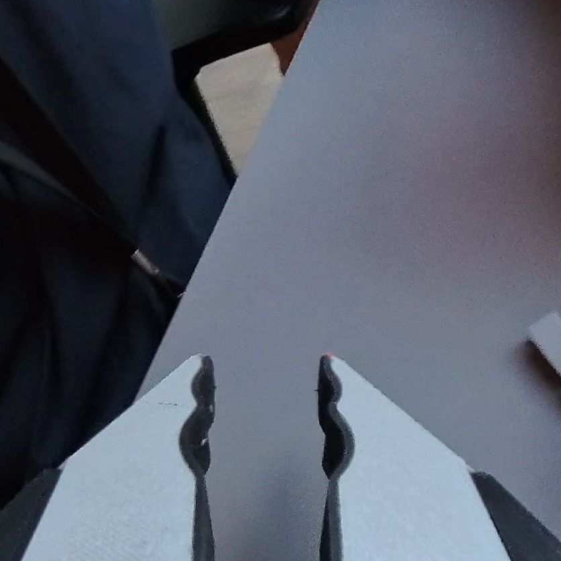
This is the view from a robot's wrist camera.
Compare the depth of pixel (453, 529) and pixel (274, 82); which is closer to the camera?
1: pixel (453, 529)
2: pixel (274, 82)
1: pixel (453, 529)
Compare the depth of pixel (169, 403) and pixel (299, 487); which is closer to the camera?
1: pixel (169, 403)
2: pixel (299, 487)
1: pixel (169, 403)
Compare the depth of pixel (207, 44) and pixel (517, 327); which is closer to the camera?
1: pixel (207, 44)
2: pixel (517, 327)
2: pixel (517, 327)
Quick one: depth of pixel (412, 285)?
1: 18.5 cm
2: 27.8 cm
1: 18.5 cm
